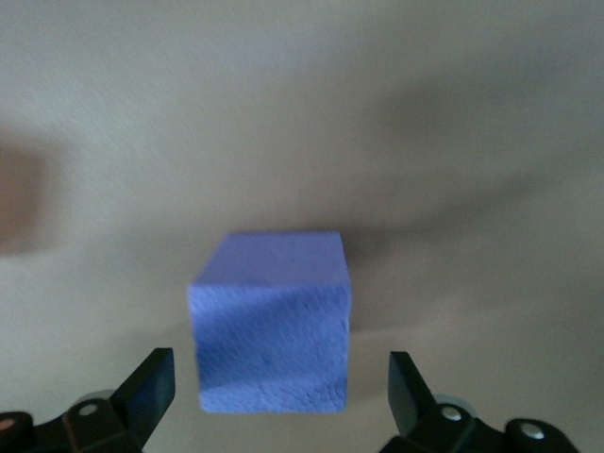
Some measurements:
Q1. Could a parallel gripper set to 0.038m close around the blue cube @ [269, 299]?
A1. no

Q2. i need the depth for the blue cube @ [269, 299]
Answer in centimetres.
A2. 13

